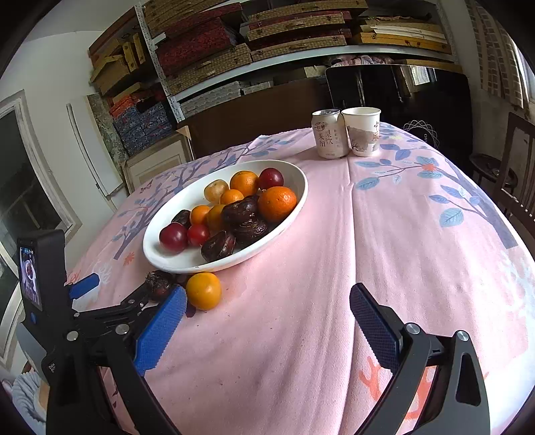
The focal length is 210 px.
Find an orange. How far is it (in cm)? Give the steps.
Location: (277, 201)
Edges: (262, 216), (290, 189)
Size in the image = √((290 − 262)² + (216 − 189)²) = 39 px
True size ≈ 4.4 cm
Distance from the camera = focal length × true size / size in the image = 210 × 4.4 / 39 = 23.7 cm
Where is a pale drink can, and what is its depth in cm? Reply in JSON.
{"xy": [327, 121], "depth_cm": 31.9}
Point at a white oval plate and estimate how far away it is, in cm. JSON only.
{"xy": [151, 248], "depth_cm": 25.4}
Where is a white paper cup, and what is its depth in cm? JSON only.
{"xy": [361, 119], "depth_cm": 28.5}
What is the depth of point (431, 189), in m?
0.204
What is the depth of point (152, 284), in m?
0.195
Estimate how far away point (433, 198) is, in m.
0.194
